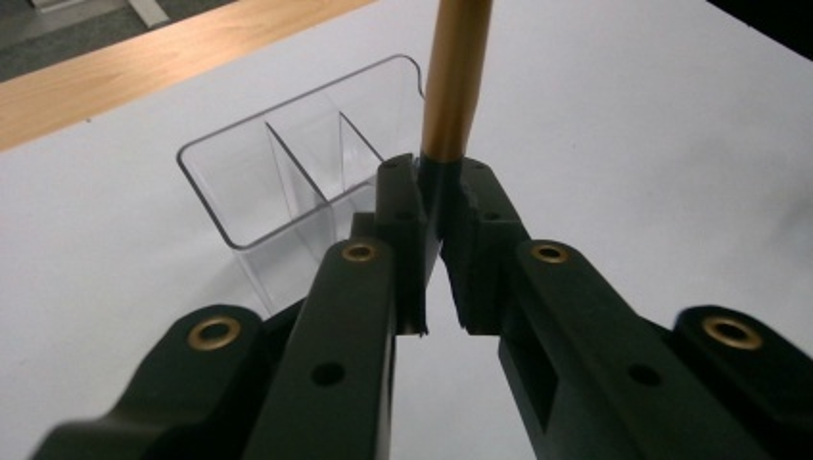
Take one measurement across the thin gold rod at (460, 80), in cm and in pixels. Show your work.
True size ≈ 1.0 cm
Opposite edges: (430, 75), (477, 83)
Apparent size = √((477 - 430)² + (83 - 75)²) = 48 px
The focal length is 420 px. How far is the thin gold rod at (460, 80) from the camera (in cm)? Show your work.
Depth = focal length · true size / apparent size = 420 · 1.0 / 48 = 8.8 cm
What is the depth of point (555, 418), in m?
0.07
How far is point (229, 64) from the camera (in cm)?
34.5
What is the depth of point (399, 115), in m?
0.26
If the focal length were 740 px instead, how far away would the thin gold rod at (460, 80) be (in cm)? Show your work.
Depth = focal length · true size / apparent size = 740 · 1.0 / 48 = 15.4 cm
